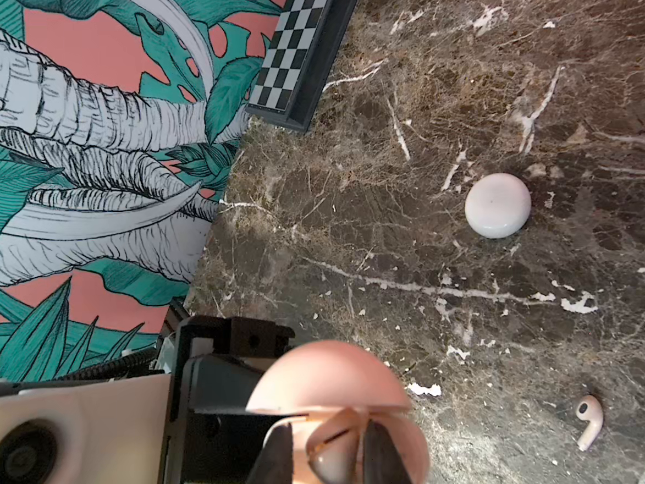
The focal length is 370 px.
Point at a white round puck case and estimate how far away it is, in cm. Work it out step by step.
Location: (497, 204)
Edges: (497, 172), (497, 238)
Apparent span = 238 - 172 = 66 px
Physical span ≈ 5.0 cm
Distance from the camera = focal length × physical span / apparent span = 370 × 5.0 / 66 = 28.0 cm
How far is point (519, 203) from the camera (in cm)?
28.5
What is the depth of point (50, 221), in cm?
55.4
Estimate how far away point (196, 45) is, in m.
0.619
